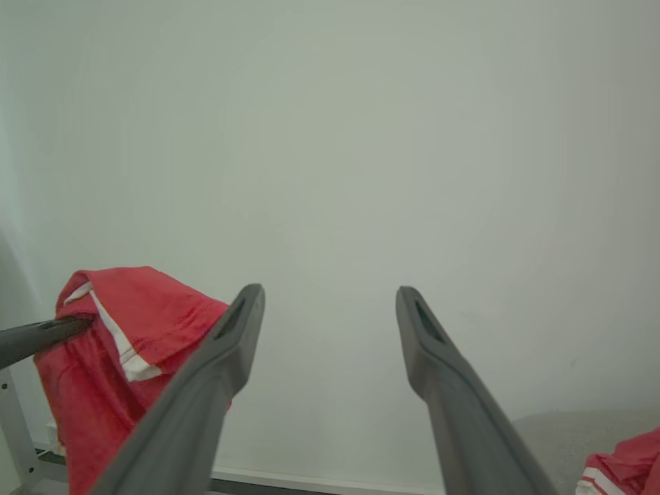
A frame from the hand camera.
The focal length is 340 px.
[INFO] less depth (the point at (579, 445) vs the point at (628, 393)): The point at (579, 445).
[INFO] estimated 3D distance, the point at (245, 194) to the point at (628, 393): 76.3 centimetres.
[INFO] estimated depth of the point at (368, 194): 59.6 centimetres.
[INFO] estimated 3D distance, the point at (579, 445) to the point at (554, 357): 21.7 centimetres.
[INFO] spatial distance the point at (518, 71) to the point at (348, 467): 79.4 centimetres.
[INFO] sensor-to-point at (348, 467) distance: 67.5 centimetres.
